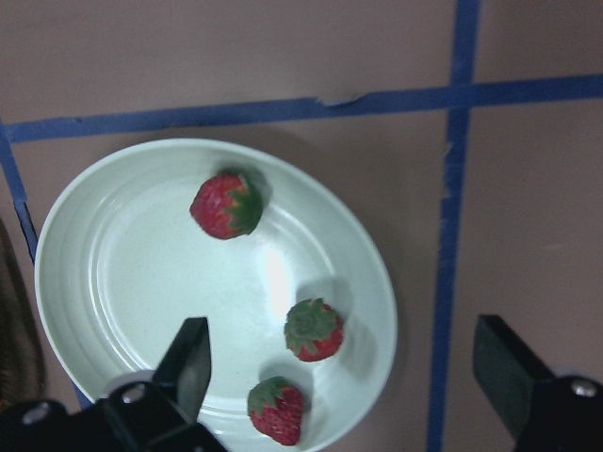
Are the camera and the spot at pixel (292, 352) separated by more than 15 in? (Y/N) N
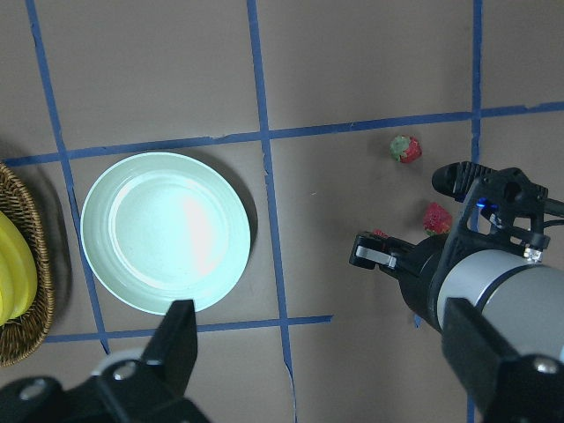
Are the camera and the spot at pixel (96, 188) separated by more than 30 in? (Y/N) N
